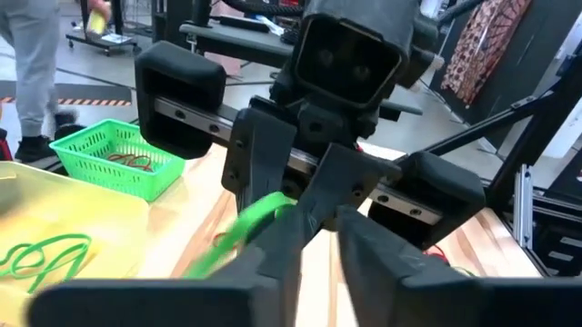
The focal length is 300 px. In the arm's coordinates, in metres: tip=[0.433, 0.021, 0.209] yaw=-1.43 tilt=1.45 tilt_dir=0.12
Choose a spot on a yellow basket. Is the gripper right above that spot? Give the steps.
Yellow basket: at (53, 205)
Where the gripper would land: below the image
Gap right in the image ≈ -0.259 m
Gap up in the image ≈ 0.191 m
Image right, in the arm's axes = (cos(yaw), sin(yaw)) = (cos(-1.43), sin(-1.43)) = (0.140, -0.990)
Image up, in the arm's axes = (-sin(yaw), cos(yaw)) = (0.990, 0.140)
Move = gap right × image right + gap up × image up = -0.259 × (0.140, -0.990) + 0.191 × (0.990, 0.140) = (0.153, 0.283) m
Goal = tip + move = (0.433, 0.021) + (0.153, 0.283) = (0.586, 0.304) m
Distance to move = √(0.153² + 0.283²) = 0.322 m
Lined up (within 0.02 m)? 0.322 ≥ 0.02, so no
